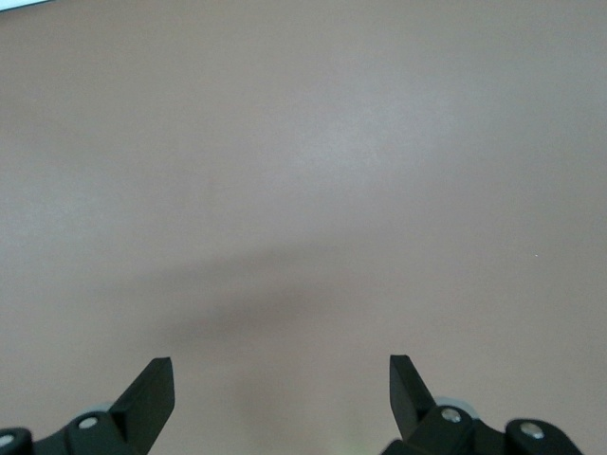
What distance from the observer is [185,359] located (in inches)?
26.31

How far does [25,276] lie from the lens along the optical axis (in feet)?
2.181

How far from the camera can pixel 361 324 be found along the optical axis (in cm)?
65.3

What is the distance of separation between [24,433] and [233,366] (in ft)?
1.982

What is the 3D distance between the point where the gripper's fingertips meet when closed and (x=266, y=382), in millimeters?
553

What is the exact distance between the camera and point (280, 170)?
2.083 ft

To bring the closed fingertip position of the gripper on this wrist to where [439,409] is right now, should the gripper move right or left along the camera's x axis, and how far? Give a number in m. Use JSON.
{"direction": "right", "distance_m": 0.050}

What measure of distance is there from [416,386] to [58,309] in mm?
741

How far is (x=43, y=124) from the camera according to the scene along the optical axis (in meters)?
0.637

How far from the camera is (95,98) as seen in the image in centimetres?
62.9

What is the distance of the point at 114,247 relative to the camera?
65.5cm

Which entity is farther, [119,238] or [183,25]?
[119,238]

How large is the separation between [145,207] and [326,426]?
1.687 feet

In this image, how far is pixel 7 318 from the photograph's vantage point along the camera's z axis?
0.673 metres

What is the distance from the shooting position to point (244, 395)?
26.38 inches

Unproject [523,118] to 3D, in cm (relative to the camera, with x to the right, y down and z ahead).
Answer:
(36.4, -18.5, 61.0)

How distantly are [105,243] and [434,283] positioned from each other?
23.21 inches

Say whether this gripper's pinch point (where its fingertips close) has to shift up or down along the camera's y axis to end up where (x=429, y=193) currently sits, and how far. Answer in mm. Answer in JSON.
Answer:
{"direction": "up", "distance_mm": 120}

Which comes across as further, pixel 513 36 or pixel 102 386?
pixel 102 386

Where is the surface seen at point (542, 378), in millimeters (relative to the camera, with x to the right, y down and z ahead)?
(422, 267, 647)

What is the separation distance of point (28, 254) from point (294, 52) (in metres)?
0.595

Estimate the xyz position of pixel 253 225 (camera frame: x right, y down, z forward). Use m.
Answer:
(-0.091, -0.007, 0.646)

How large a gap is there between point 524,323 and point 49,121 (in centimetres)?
90.5

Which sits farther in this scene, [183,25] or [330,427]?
[330,427]

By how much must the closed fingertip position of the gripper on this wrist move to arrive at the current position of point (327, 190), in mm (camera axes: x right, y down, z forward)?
(49, -127, 473)
